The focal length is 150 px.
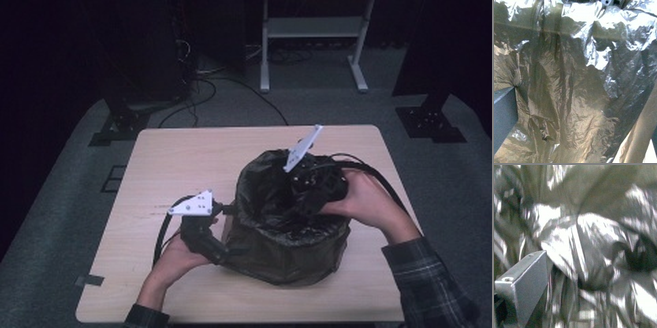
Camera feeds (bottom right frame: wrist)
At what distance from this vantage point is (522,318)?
0.07m

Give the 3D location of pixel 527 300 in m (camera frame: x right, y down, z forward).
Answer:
(-0.023, 0.026, 0.074)

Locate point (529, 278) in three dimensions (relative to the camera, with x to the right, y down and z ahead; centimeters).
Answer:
(-2.2, 1.6, 7.6)

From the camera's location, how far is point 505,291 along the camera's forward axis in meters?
0.06

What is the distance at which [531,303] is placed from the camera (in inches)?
3.08

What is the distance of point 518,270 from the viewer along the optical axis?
0.07 m

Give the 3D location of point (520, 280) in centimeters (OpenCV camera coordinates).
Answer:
(-2.4, 1.5, 6.8)

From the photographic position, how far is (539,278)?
0.09 metres

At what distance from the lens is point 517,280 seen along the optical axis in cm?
6.6

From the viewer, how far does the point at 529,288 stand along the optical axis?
7.5 cm

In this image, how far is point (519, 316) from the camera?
0.222ft

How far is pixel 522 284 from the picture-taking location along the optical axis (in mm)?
69
